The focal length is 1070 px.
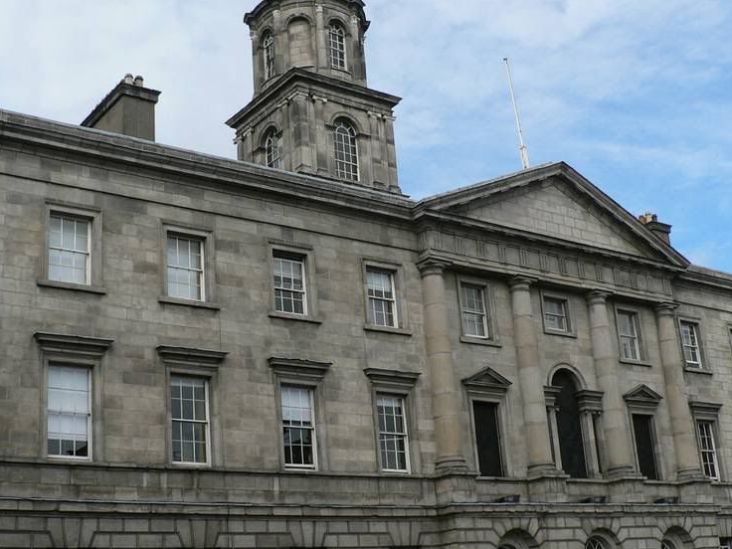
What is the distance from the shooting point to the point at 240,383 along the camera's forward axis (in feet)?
99.5

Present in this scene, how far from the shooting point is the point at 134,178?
100 feet

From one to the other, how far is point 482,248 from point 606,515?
10053 millimetres

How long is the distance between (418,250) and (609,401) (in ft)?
30.6

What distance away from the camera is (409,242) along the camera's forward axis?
3585cm

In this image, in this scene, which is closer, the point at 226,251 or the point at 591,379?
the point at 226,251

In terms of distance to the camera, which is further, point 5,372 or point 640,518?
point 640,518

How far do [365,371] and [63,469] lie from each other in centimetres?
1001

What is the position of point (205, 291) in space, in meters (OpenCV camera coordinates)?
(-4.62, 0.50, 30.89)

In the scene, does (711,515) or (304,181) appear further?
(711,515)

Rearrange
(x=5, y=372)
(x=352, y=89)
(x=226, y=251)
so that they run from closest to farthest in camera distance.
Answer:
(x=5, y=372), (x=226, y=251), (x=352, y=89)

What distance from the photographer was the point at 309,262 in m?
33.3

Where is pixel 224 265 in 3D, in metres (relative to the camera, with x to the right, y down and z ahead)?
(-4.14, -0.28, 31.38)

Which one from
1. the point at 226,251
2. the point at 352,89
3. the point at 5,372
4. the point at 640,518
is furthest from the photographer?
the point at 352,89

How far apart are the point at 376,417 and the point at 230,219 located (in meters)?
7.50

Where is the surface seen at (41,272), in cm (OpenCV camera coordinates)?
(-850, -6, 2811)

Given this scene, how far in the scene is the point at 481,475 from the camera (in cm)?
3466

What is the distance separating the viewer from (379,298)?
114ft

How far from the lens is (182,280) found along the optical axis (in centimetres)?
3077

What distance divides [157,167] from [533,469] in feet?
51.5

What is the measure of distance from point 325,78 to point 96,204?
71.8 ft

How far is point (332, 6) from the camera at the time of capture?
5107 cm

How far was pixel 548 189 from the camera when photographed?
131 ft
